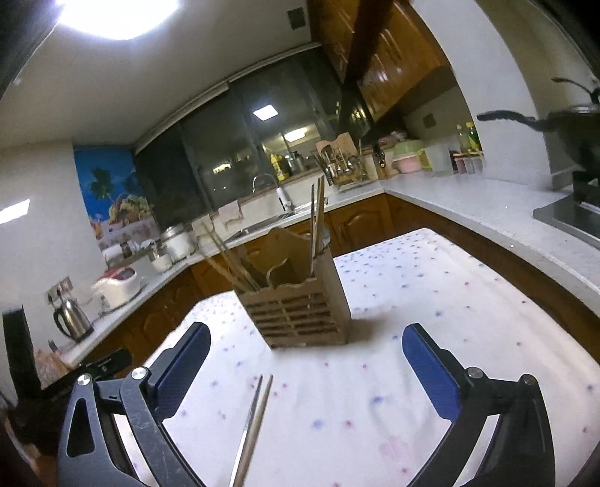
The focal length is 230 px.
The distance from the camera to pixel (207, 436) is 21.8 centimetres.
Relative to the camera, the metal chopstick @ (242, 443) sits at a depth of 20.1 centimetres.
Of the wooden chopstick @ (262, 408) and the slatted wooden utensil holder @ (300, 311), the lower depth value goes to the wooden chopstick.
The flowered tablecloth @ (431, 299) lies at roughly 31.9 centimetres from the camera.
